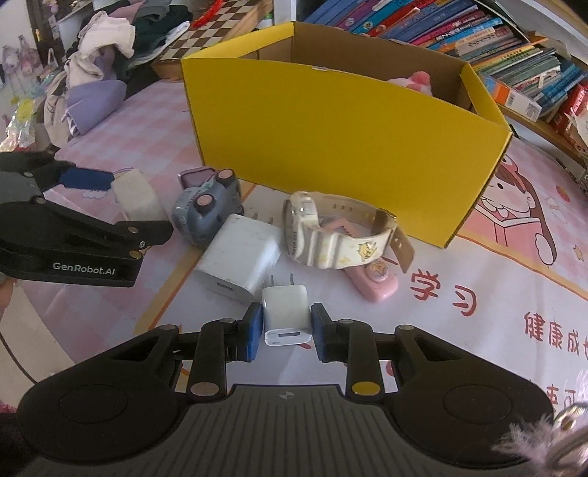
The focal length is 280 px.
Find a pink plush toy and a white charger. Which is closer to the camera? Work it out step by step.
Pink plush toy: pixel (419, 82), depth ≈ 24.8 cm
White charger: pixel (286, 308), depth ≈ 14.2 cm
Compare the depths: 14.2 < 24.8
Closer to the camera: white charger
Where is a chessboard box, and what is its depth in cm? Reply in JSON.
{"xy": [237, 17], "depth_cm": 40.2}
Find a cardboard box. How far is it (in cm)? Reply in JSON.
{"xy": [274, 115], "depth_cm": 17.9}
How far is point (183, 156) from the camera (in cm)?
27.9
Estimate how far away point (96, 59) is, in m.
0.350
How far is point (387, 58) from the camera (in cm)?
26.7
